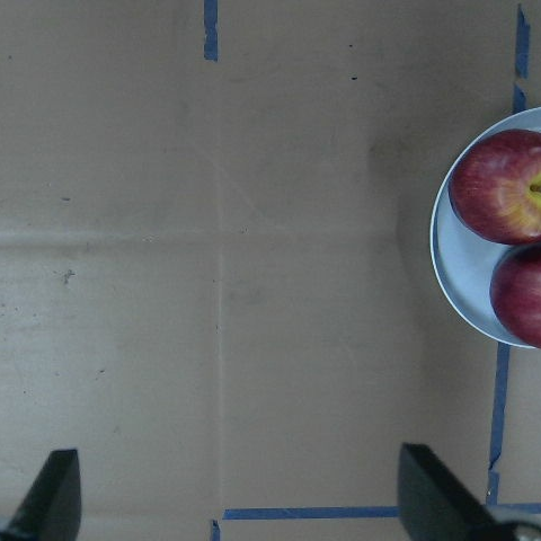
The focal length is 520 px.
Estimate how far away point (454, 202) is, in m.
0.370
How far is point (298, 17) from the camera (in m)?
0.387
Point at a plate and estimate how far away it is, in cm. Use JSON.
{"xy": [467, 259], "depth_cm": 40.5}
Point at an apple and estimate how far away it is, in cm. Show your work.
Location: (502, 186)
Endpoints: (502, 131), (502, 242)
Apparent size = 242 - 131 = 111 px
Physical size ~ 7.6 cm
Depth = focal length * physical size / apparent size = 520 * 7.6 / 111 = 35.6 cm
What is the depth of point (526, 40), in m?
0.390
